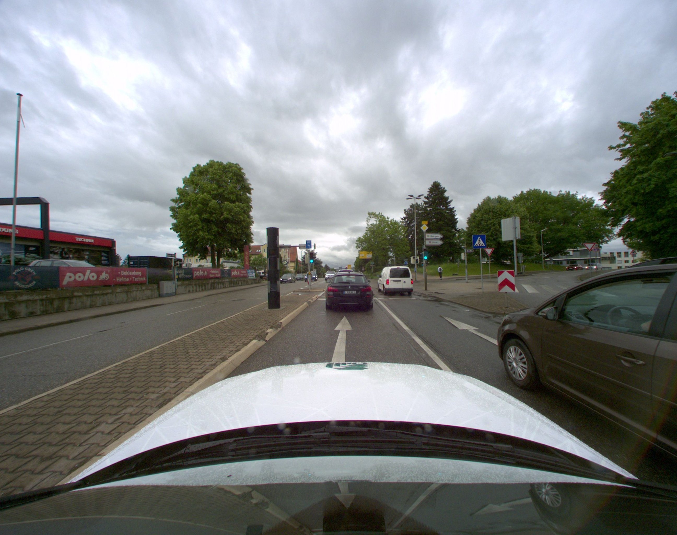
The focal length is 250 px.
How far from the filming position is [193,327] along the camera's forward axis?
6999 millimetres

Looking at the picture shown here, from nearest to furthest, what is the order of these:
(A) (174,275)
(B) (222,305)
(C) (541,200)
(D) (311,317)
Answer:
1. (D) (311,317)
2. (B) (222,305)
3. (A) (174,275)
4. (C) (541,200)

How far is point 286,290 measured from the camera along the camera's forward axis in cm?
2135

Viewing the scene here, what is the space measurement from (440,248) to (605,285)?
182 feet

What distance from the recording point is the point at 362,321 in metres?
7.51

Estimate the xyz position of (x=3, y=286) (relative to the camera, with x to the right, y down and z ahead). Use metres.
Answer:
(-12.59, 0.77, 9.38)

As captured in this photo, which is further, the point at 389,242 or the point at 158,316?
the point at 389,242

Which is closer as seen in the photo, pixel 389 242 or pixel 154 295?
pixel 154 295

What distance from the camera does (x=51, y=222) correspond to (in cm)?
2520

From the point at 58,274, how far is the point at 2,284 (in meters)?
2.00

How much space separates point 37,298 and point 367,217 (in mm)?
47498

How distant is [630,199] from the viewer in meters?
19.7

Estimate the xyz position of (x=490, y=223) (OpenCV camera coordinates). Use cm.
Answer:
(2761, -791, 4734)

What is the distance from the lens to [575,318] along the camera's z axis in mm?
2631

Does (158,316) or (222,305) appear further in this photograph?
(222,305)

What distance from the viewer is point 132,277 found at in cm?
1525

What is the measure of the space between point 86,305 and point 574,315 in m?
17.8

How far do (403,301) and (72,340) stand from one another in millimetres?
11361

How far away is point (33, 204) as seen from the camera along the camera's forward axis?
81.2ft

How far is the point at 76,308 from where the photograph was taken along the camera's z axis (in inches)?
468

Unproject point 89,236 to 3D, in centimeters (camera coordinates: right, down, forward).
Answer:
(-2930, -338, 2926)

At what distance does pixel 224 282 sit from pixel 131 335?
21442mm

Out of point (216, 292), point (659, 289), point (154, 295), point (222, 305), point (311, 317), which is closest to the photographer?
point (659, 289)
